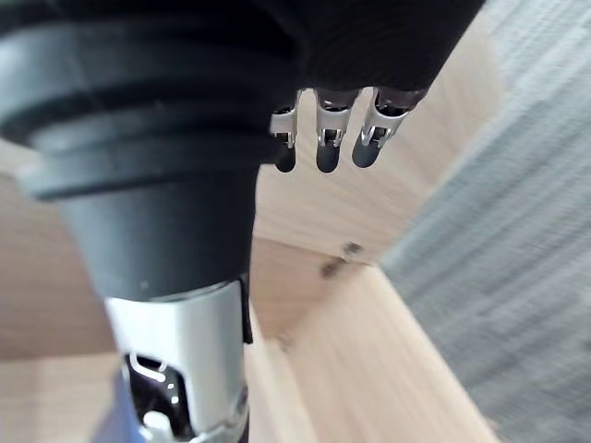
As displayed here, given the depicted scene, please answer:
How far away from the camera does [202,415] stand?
0.065 meters

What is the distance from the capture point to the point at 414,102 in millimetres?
111

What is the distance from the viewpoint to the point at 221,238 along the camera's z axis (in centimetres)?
6.3

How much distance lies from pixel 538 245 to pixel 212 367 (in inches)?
29.83

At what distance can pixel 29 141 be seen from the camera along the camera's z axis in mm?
50

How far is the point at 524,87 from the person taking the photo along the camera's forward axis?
0.617m

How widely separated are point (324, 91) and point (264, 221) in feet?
1.007

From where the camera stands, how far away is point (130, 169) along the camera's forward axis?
0.051m

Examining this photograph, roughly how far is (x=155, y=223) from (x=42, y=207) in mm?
324

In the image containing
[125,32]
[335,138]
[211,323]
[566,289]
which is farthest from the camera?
[566,289]

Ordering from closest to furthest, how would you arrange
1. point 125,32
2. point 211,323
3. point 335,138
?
point 125,32 < point 211,323 < point 335,138

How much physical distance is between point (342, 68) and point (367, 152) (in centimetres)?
11.9

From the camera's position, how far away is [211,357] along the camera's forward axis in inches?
2.57

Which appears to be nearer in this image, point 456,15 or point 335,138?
point 456,15

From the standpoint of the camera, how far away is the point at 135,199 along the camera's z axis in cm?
5.3

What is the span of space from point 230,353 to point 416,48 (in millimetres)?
88

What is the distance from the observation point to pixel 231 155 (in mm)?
58

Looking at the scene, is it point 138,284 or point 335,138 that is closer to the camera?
point 138,284

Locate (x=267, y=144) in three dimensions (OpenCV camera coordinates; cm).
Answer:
(-0.5, -2.0, 6.4)

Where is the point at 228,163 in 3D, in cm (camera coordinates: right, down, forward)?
(-1.2, -1.4, 5.9)

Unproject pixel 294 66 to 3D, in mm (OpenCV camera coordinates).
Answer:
(1, -36, 60)

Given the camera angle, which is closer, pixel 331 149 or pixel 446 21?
pixel 446 21

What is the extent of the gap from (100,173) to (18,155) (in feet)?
0.973
